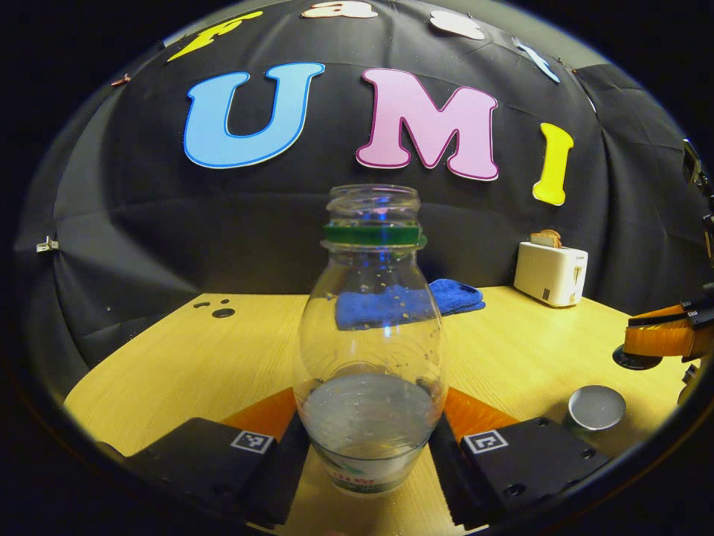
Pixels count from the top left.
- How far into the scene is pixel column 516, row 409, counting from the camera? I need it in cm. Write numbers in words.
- Seventeen centimetres.
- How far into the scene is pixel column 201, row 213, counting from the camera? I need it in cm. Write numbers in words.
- Forty-two centimetres.
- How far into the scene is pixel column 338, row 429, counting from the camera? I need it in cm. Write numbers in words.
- Seven centimetres.
